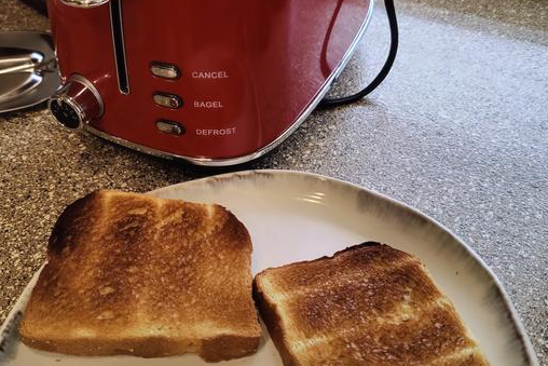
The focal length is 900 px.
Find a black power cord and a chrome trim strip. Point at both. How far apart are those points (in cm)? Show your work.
Black power cord: pixel (385, 2), depth ≈ 65.5 cm
Chrome trim strip: pixel (263, 149), depth ≈ 56.4 cm
Difference in the image plane ≈ 14.0 cm
Depth difference = 65.5 − 56.4 = 9.1 cm
Distance = √(difference in the image plane² + depth difference²) = √(14.0² + 9.1²) = 16.7 cm
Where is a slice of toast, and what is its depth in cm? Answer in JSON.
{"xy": [373, 358], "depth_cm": 46.1}
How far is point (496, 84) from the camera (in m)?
0.673
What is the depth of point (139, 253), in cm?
50.7
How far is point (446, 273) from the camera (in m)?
0.512
